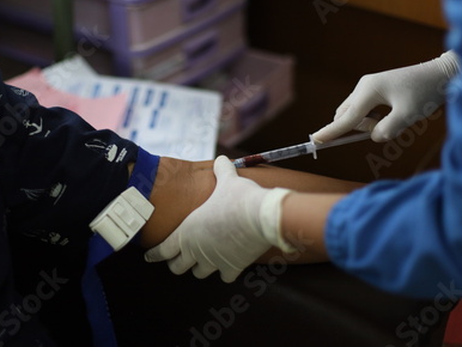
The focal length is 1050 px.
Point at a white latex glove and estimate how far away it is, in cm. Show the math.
Location: (225, 227)
Edges: (169, 267), (286, 189)
Span in pixels = √((286 − 169)² + (267 − 189)²) = 141 px
True span ≈ 13.5 cm
Depth = focal length × true span / span in pixels = 1050 × 13.5 / 141 = 100.5 cm
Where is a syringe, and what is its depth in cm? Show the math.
Location: (296, 151)
Edges: (233, 163), (369, 134)
Span in pixels = √((369 − 233)² + (163 − 134)²) = 139 px
True span ≈ 14.6 cm
Depth = focal length × true span / span in pixels = 1050 × 14.6 / 139 = 110.3 cm
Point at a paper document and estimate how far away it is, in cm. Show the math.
Location: (151, 109)
Edges: (46, 68), (216, 138)
Span in pixels = √((216 − 46)² + (138 − 68)²) = 184 px
True span ≈ 24.7 cm
Depth = focal length × true span / span in pixels = 1050 × 24.7 / 184 = 141.0 cm
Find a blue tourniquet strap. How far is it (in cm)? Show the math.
Location: (103, 251)
Edges: (93, 345), (144, 151)
Span in pixels = √((144 − 93)² + (345 − 151)²) = 201 px
True span ≈ 20.8 cm
Depth = focal length × true span / span in pixels = 1050 × 20.8 / 201 = 108.7 cm
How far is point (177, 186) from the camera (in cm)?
109.8
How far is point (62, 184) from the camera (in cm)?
105.3
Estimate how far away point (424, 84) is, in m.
1.06
